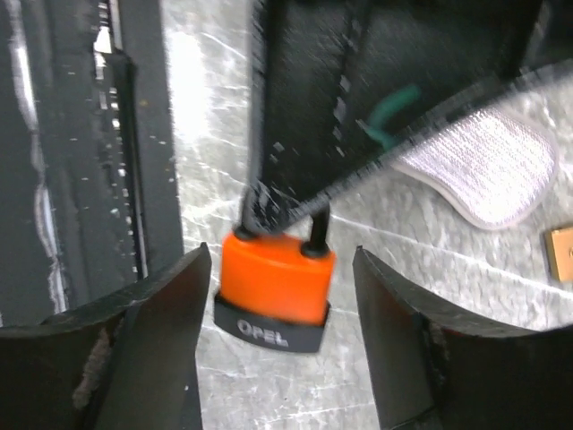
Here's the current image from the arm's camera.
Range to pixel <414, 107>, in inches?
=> That's 4 inches.
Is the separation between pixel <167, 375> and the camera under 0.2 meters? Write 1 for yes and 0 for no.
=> 1
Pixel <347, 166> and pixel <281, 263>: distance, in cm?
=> roughly 4 centimeters
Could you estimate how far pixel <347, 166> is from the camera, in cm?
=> About 10 centimeters from the camera.
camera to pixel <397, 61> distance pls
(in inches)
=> It's about 3 inches away.
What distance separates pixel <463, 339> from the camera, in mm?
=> That's 55 millimeters.
